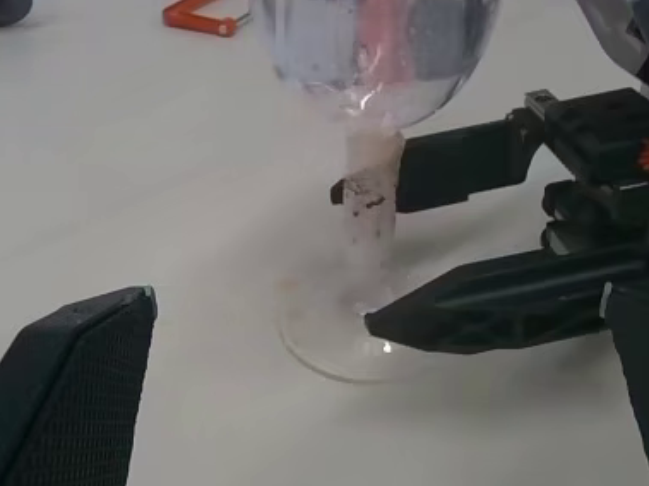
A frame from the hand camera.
Find the distance between point (238, 271) and the camera. In centimeters, please. Answer: 27.5cm
At what distance from the camera does point (497, 178) appear (centimeters)? Answer: 26.1cm
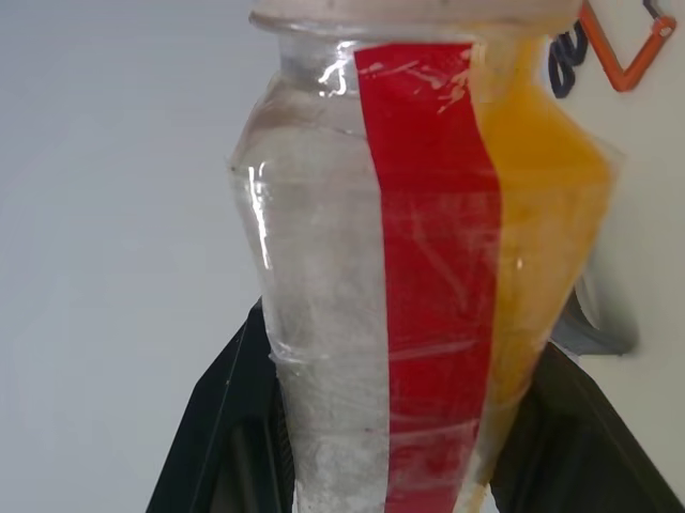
Find the distance between point (238, 392) and the camera. In centimeters, please. Answer: 6.1cm
At what distance from the camera does point (289, 444) appear (centimeters)? Answer: 6.6cm
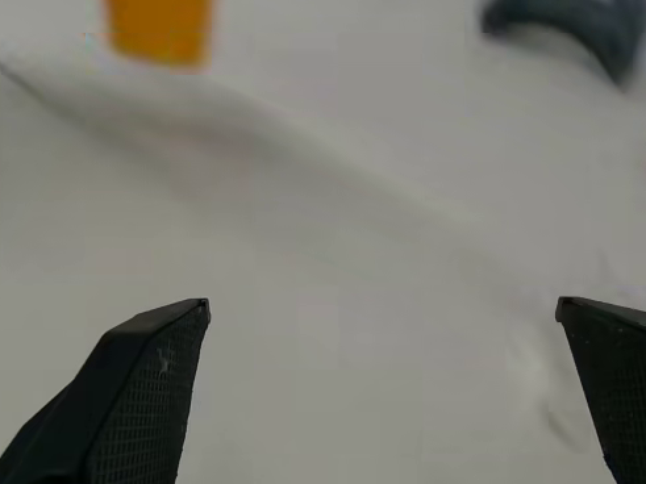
Find the distance between point (565, 312) and the camera. In centimeters, please. Answer: 9.9cm
At what distance from the camera does point (159, 408) appear (centimeters)? Answer: 7.5cm
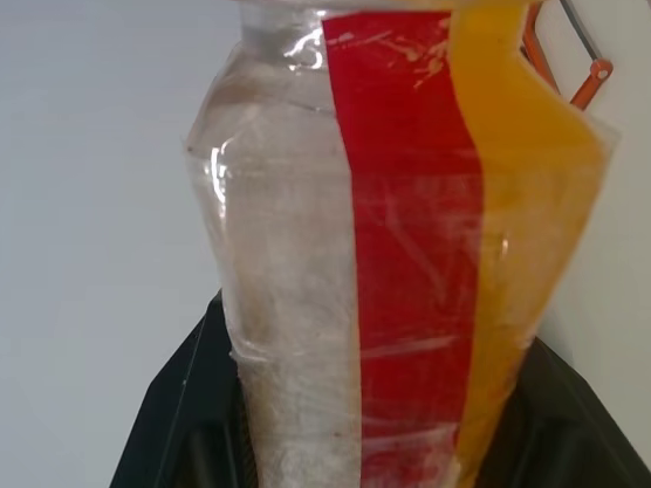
Find the distance between point (403, 473) and the camera. In centimeters, please. Answer: 6.7cm
At what distance from the camera does point (177, 390) appear (centimeters)? Answer: 6.2cm
